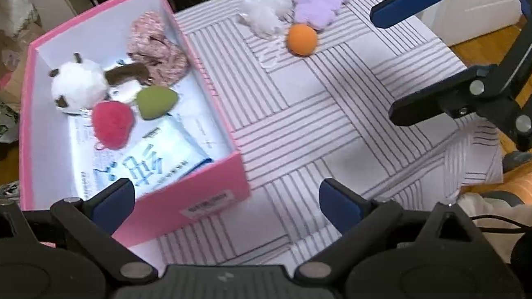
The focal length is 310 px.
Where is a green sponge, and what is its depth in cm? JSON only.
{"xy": [155, 102], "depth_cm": 37.0}
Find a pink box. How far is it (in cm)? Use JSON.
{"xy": [204, 202], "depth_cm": 26.6}
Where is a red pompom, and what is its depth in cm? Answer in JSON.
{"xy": [112, 124], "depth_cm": 35.6}
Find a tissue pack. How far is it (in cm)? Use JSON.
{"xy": [147, 165], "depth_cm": 33.4}
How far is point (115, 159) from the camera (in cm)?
36.4
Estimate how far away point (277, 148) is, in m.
0.34
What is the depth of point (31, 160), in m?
0.27
